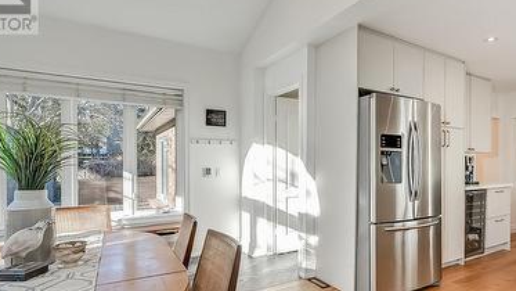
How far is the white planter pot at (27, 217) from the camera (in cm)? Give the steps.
Endpoints: (29, 190), (29, 262)
Actual size ≈ 30.9 cm
Size in pixels = 262 - 190 = 72 px
Focal length ≈ 310 px
Depth = focal length · actual size / size in pixels = 310 · 30.9 / 72 = 133.0 cm
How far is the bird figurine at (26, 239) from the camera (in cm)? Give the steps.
Endpoints: (1, 255), (51, 224)
Actual size ≈ 23.0 cm
Size in pixels = √((51 - 1)² + (255 - 224)²) = 59 px
Depth = focal length · actual size / size in pixels = 310 · 23.0 / 59 = 120.8 cm
